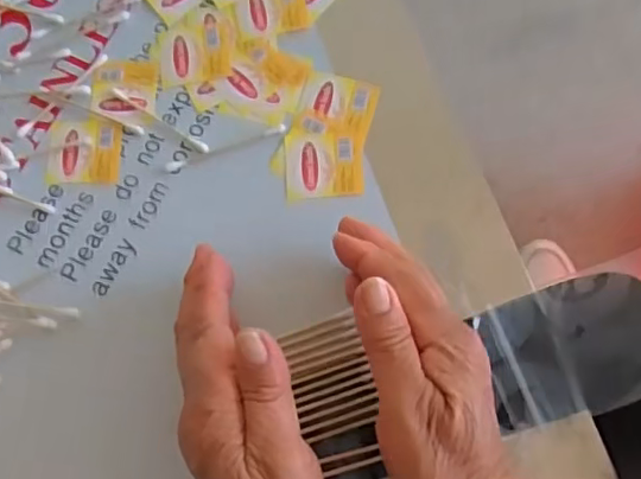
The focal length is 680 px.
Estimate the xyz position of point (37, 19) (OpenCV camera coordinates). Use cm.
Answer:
(-17.7, -13.8, 42.8)

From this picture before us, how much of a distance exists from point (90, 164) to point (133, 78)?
0.060 m

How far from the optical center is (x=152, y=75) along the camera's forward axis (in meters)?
0.414

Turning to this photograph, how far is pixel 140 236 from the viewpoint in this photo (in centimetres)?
38.3

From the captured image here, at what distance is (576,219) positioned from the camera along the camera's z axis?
84.1 cm

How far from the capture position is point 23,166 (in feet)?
1.305

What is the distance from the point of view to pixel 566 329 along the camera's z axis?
340 millimetres

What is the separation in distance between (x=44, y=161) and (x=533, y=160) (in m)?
0.638

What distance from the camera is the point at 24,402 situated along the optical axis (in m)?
0.353

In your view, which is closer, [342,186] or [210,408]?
[210,408]

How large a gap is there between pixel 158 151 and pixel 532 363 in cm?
23.6

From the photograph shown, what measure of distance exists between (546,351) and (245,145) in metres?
0.198

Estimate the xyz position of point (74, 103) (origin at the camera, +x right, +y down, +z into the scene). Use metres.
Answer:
(-0.147, -0.081, 0.409)

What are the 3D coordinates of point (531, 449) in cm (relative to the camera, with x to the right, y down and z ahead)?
(10.2, 10.2, 33.2)

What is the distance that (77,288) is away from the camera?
37.4cm

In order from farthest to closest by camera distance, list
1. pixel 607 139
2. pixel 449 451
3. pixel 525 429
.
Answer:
pixel 607 139
pixel 525 429
pixel 449 451

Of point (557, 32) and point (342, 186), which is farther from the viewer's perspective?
point (557, 32)

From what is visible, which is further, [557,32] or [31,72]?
[557,32]

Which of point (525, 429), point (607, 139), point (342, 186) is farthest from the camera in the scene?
point (607, 139)

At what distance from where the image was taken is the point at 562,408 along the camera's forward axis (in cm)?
33.4

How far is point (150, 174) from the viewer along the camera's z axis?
39.4 centimetres

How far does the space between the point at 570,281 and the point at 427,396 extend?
0.122 metres

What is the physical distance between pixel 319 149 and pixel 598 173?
596 mm
